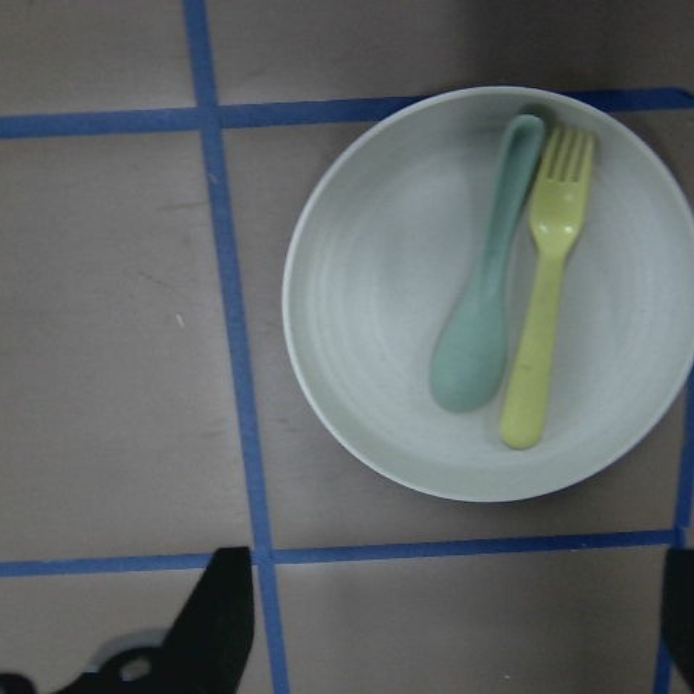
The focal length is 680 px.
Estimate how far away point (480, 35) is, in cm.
30.7
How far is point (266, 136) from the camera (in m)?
0.32
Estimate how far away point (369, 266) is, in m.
0.34
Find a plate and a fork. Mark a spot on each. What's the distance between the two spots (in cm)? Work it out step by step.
Plate: pixel (385, 246), depth ≈ 33.7 cm
Fork: pixel (561, 184), depth ≈ 31.2 cm
Difference in the image plane ≈ 8.6 cm
Depth difference = 33.7 - 31.2 = 2.5 cm
Total distance = √(difference in the image plane² + depth difference²) = √(8.6² + 2.5²) = 9.0 cm
